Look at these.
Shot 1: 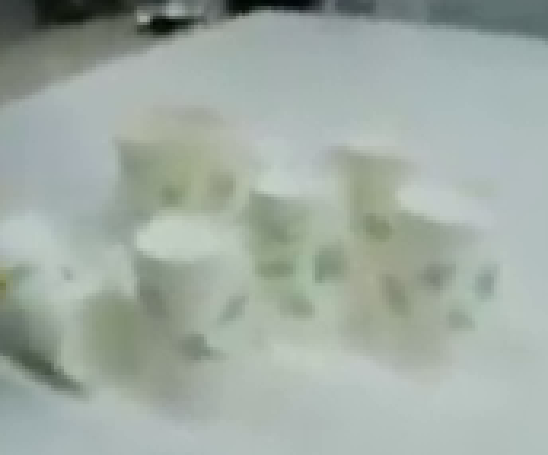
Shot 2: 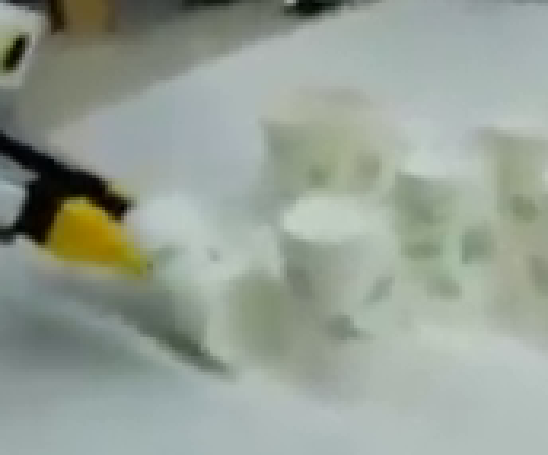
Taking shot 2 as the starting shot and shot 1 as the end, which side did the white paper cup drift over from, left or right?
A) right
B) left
A)
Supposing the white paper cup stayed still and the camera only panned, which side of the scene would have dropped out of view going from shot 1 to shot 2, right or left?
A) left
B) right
B)
